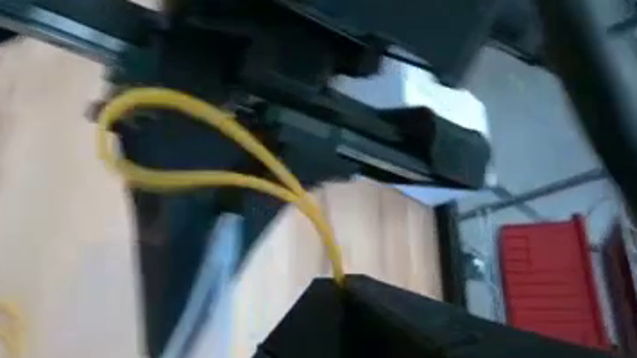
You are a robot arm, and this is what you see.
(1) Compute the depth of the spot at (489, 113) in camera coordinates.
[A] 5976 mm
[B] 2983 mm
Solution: B
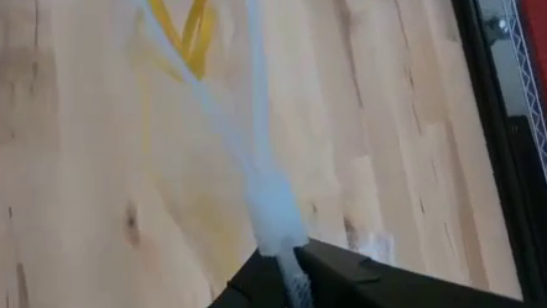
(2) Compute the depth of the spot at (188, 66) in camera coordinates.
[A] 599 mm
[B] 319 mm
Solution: B
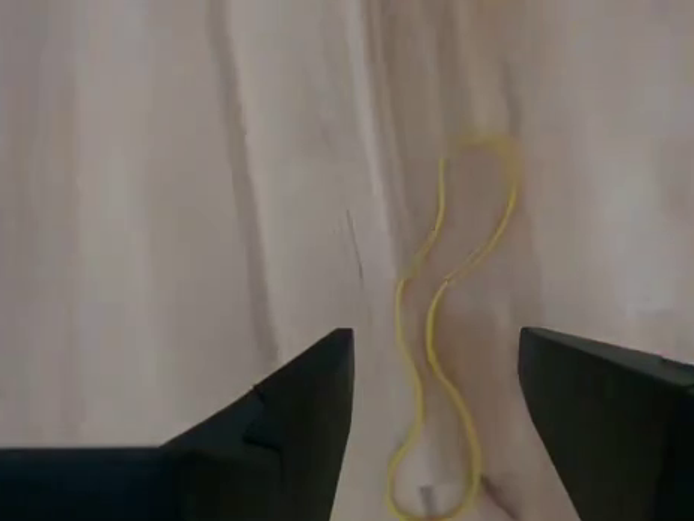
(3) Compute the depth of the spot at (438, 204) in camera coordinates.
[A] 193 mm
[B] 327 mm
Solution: A
